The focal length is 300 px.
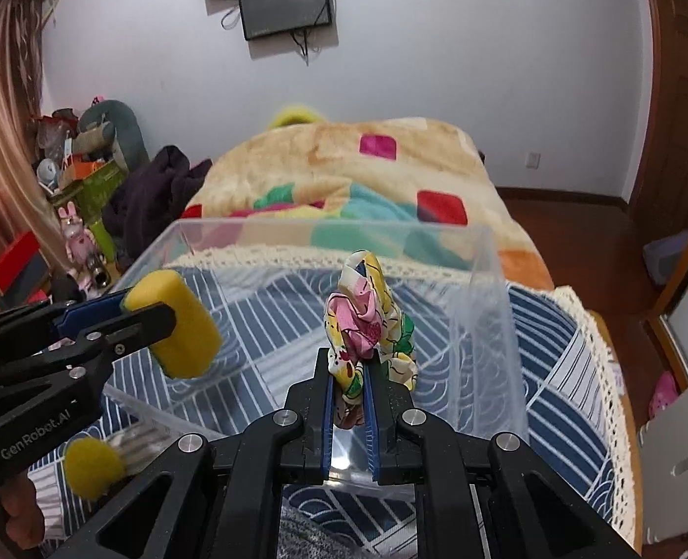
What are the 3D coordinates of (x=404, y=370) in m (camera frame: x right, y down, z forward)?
(0.025, 0.037, 0.119)

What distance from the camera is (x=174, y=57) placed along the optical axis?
3.444ft

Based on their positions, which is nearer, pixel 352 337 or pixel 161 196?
pixel 352 337

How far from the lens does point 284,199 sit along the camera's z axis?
0.519 m

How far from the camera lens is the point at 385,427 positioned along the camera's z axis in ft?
0.243

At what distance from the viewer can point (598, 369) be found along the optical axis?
0.162m

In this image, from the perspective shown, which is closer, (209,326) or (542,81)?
(209,326)

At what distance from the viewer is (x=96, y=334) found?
9.6 cm

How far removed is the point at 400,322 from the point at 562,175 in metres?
1.922

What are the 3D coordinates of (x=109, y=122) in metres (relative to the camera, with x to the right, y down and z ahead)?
(-1.258, -0.853, 1.106)

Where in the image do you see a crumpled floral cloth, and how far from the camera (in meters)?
(370,326), 0.110 meters

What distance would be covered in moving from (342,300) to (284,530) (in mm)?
106

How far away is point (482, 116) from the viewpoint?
1.252 meters

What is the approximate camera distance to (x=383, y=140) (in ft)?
2.145

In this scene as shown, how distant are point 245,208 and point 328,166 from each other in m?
0.187

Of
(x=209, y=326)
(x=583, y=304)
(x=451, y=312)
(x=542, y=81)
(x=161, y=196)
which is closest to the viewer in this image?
(x=209, y=326)

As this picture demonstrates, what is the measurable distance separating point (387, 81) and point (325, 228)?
1333 mm

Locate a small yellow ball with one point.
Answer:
(92, 466)

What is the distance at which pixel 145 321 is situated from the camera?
0.121 meters

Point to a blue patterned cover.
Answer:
(549, 353)
